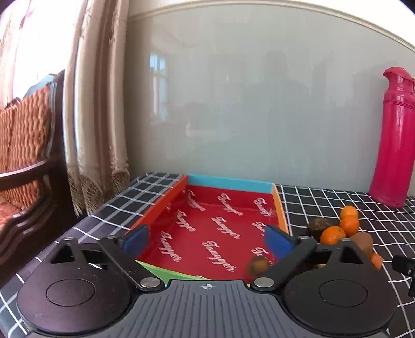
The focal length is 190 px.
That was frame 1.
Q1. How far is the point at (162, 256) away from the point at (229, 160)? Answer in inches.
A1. about 14.8 in

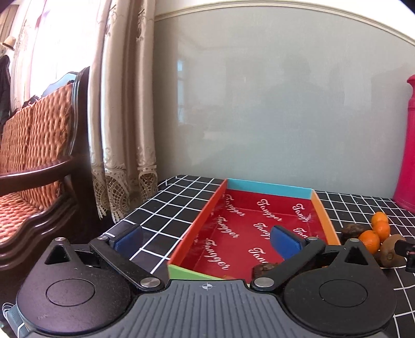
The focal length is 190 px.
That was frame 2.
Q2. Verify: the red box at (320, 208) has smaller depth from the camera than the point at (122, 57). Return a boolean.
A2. true

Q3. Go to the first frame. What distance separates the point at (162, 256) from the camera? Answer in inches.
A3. about 9.3 in

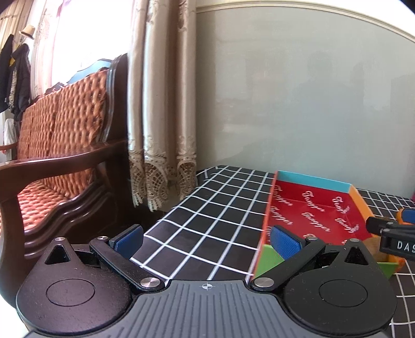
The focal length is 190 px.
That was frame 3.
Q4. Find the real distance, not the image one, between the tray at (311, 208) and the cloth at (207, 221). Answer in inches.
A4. about 8.2 in

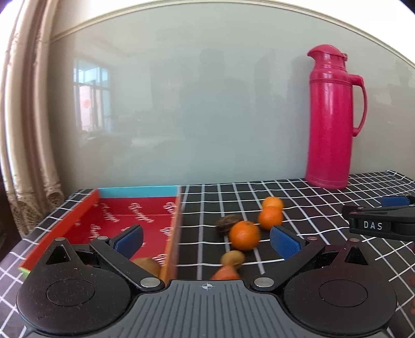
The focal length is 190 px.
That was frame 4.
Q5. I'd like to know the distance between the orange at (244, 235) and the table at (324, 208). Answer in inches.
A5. about 8.7 in

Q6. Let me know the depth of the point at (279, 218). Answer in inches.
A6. about 11.5 in

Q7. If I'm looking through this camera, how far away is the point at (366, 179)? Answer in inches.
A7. about 18.8 in

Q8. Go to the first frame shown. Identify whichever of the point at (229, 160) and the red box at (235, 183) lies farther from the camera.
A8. the point at (229, 160)

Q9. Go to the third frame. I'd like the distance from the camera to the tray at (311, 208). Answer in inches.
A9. about 13.5 in

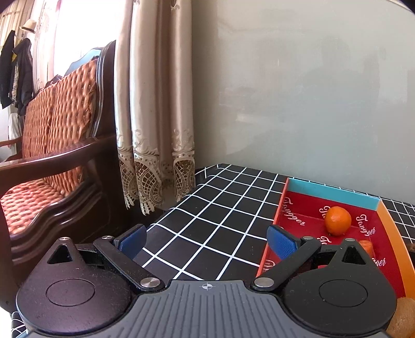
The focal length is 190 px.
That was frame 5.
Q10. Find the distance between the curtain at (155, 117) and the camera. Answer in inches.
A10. about 17.9 in

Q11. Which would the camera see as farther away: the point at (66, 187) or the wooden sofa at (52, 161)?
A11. the point at (66, 187)

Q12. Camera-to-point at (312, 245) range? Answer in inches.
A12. about 3.3 in

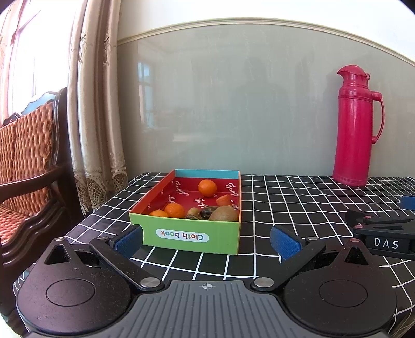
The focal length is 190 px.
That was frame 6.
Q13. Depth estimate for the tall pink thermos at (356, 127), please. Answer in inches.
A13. about 17.6 in

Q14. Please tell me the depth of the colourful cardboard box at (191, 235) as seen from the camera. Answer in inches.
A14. about 10.5 in

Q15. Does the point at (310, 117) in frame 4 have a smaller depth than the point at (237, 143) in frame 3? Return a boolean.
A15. true

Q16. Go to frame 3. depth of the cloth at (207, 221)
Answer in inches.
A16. about 12.1 in

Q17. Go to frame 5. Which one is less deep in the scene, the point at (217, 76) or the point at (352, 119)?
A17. the point at (352, 119)

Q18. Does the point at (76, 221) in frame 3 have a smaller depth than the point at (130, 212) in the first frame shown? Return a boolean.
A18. false

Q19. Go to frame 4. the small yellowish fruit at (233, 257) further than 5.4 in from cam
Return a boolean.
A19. true

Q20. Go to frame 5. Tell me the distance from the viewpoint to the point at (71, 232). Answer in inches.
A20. about 17.9 in

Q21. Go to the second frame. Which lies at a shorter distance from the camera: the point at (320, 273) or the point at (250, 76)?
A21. the point at (320, 273)

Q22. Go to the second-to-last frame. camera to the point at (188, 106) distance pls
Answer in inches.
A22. about 18.3 in

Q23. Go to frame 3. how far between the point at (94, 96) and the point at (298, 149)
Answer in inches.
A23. about 28.5 in

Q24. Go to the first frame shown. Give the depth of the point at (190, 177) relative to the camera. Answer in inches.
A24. about 14.7 in

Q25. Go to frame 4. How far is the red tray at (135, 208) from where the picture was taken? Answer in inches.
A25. about 13.8 in

